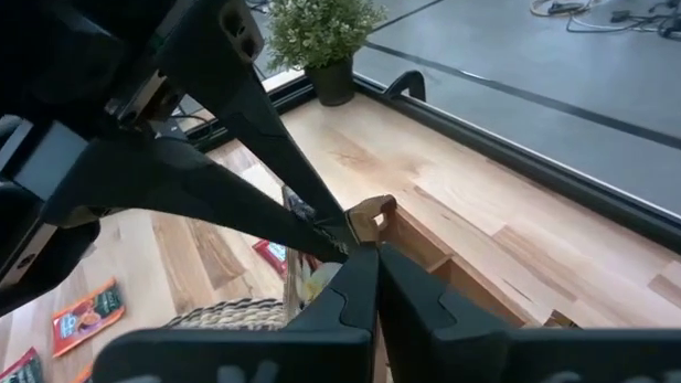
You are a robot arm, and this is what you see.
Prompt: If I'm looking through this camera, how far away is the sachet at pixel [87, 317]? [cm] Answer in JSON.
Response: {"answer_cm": 39.1}

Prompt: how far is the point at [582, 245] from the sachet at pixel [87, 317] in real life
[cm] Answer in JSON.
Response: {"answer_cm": 51.5}

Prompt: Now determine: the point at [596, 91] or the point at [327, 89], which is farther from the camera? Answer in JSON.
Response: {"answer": "point at [596, 91]"}

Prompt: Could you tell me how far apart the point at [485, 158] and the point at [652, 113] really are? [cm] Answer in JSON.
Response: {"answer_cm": 192.9}

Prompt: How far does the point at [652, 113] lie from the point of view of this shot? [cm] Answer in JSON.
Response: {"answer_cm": 176.0}

